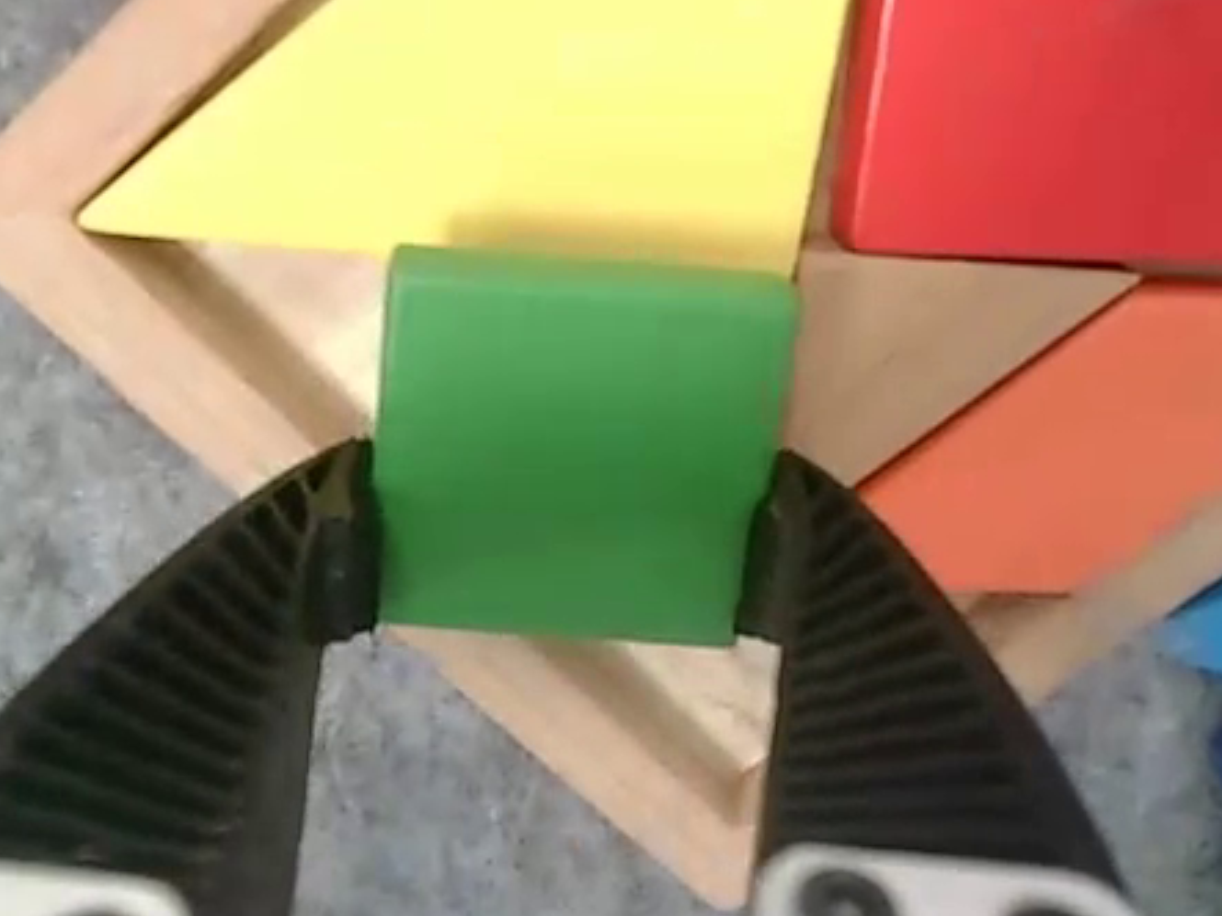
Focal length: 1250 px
the green square at (577, 409) depth value: 4.3 inches.
the green square at (577, 409) - width: 1.4 inches.
